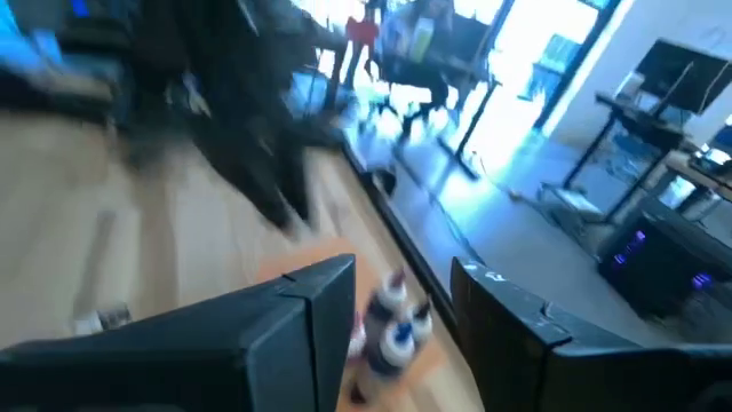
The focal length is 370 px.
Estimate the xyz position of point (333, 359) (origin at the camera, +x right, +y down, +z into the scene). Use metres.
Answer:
(-0.008, 0.031, 0.076)

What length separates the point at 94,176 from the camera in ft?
1.60

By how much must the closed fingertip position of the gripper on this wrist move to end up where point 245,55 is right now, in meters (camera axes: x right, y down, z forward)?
(-0.093, -0.116, 0.131)

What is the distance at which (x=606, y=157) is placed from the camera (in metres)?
3.81

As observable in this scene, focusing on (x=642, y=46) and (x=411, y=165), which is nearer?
(x=411, y=165)

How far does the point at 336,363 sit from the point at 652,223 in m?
2.85

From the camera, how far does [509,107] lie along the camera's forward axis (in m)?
4.37

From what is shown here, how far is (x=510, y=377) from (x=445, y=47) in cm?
277.7

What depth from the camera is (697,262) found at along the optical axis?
2076mm

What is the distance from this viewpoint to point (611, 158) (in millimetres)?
3729

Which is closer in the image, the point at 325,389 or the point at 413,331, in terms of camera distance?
the point at 325,389

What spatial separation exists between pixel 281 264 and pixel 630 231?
2.68 metres

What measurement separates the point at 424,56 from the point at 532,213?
145.4 centimetres

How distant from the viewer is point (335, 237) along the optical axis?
55.8 cm

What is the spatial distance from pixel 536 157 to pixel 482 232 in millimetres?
2137

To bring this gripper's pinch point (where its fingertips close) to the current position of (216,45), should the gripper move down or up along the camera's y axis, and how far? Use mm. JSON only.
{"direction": "up", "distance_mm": 123}

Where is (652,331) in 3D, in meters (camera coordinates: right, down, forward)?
(1.636, 0.732, 2.154)

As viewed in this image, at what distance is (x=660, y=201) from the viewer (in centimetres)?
246.7

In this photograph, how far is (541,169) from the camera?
379.5 cm

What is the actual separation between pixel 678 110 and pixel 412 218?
6.441ft

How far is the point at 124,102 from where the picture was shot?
60.9 centimetres

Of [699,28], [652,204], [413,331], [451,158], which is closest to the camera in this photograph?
[413,331]

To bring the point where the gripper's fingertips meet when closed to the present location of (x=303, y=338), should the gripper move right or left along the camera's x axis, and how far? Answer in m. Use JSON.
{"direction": "left", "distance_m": 0.022}

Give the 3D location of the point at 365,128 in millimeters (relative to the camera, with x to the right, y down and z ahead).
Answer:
(-64, -664, 3192)

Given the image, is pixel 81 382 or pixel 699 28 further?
pixel 699 28

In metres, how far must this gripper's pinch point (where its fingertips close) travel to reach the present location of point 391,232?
0.51

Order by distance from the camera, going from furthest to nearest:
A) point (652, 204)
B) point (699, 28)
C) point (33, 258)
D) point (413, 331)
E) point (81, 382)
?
1. point (699, 28)
2. point (652, 204)
3. point (33, 258)
4. point (413, 331)
5. point (81, 382)
